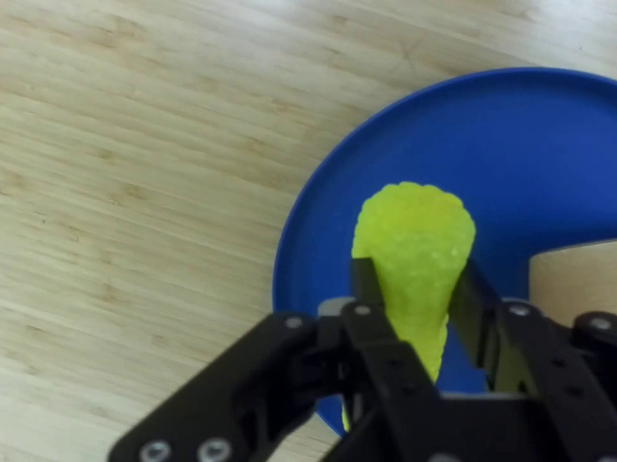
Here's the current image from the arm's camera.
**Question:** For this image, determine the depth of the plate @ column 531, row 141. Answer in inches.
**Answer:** ~9.1 inches

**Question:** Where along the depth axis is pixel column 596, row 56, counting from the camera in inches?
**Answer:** ~8.6 inches

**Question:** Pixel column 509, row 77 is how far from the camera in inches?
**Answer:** ~8.5 inches

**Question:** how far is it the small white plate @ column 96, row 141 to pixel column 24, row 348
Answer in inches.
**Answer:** not in the image

